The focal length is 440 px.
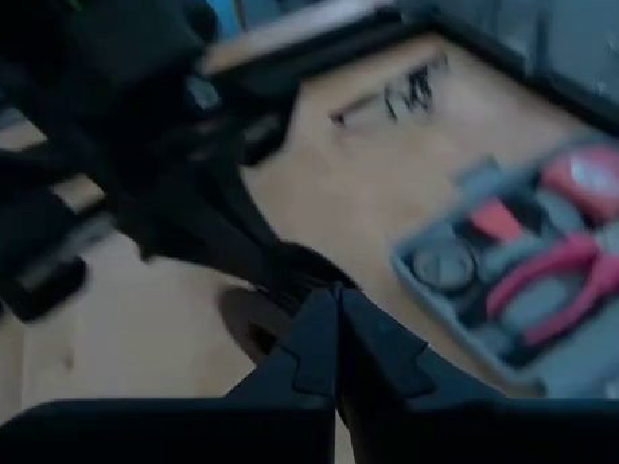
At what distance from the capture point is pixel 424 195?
0.377m

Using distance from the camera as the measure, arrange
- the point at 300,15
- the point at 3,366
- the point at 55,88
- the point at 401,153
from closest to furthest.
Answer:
1. the point at 55,88
2. the point at 3,366
3. the point at 401,153
4. the point at 300,15

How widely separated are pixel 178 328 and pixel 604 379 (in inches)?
10.84

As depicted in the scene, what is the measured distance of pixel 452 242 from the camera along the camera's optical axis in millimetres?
316

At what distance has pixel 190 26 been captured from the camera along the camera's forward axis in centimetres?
18.1

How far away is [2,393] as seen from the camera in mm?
320

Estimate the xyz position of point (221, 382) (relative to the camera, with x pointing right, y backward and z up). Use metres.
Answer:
(-0.061, -0.297, -0.103)

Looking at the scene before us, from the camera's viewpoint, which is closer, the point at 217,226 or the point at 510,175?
the point at 217,226

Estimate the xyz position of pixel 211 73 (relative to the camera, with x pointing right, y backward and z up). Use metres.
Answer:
(-0.124, -0.552, 0.202)

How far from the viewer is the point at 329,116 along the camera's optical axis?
0.477 metres

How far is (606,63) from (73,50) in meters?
0.456

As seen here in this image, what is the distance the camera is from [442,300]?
0.939 feet

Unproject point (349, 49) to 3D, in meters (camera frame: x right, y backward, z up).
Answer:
(0.047, -0.529, 0.220)

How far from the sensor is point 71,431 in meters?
0.034

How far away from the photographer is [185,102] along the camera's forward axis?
21.7 cm

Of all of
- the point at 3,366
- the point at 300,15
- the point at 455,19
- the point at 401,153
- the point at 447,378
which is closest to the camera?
the point at 447,378

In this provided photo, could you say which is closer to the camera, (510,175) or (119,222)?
(119,222)

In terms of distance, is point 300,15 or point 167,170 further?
point 300,15

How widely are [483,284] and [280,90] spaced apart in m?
0.179

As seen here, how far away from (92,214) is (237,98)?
0.098 meters

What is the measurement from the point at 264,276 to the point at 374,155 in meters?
0.253

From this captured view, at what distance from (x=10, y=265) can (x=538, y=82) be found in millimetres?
456

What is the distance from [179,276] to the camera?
0.365 m
